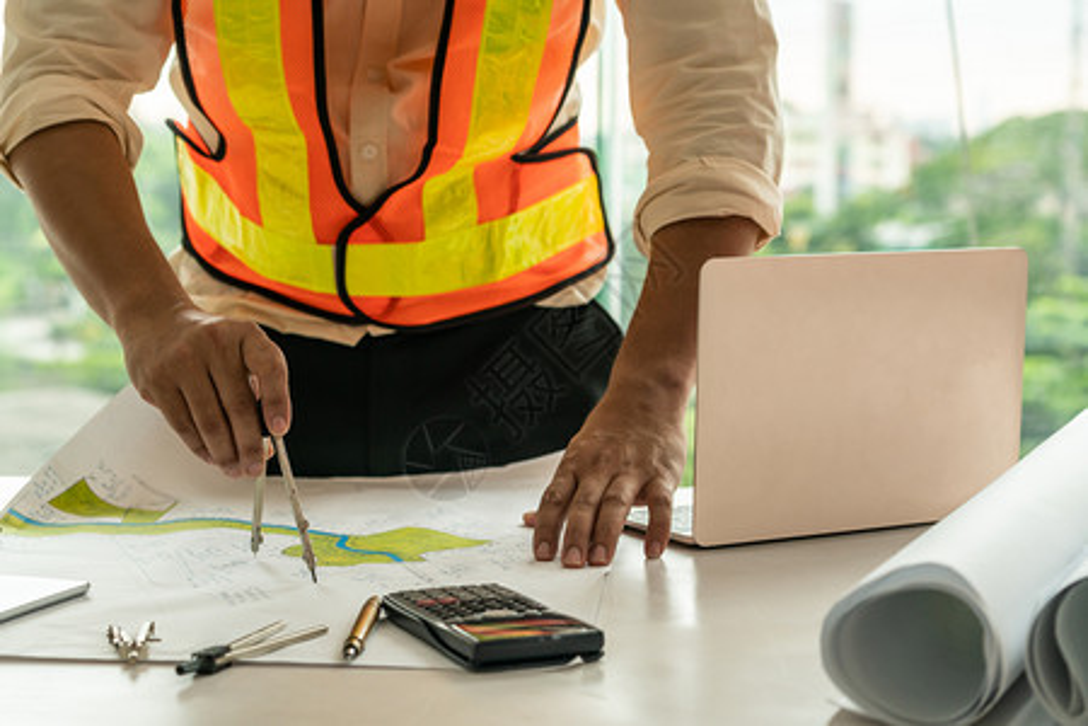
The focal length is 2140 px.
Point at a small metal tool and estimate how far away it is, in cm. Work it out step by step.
Pixel: (293, 502)
Endpoints: (259, 412), (315, 582)
Apparent size = sqrt((315 - 259)^2 + (582 - 412)^2) = 179 px
True size ≈ 14.0 cm
Distance from the camera = focal length * true size / apparent size = 2140 * 14.0 / 179 = 167.4 cm
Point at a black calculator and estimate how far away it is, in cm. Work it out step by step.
Pixel: (492, 627)
Endpoints: (383, 603), (603, 647)
Apparent size = sqrt((603 - 383)^2 + (647 - 603)^2) = 224 px
True size ≈ 15.4 cm
Distance from the camera = focal length * true size / apparent size = 2140 * 15.4 / 224 = 147.1 cm
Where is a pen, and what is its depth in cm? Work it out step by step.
Pixel: (361, 627)
Endpoints: (346, 659), (378, 596)
Apparent size = sqrt((378 - 346)^2 + (659 - 596)^2) = 71 px
True size ≈ 5.0 cm
Distance from the camera = focal length * true size / apparent size = 2140 * 5.0 / 71 = 150.7 cm
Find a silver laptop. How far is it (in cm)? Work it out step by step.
Pixel: (849, 390)
Endpoints: (632, 516), (1023, 308)
Apparent size = sqrt((1023 - 632)^2 + (516 - 308)^2) = 443 px
True size ≈ 37.6 cm
Distance from the camera = focal length * true size / apparent size = 2140 * 37.6 / 443 = 181.6 cm
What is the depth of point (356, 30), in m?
2.03
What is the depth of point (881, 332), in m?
1.82
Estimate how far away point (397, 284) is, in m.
2.08
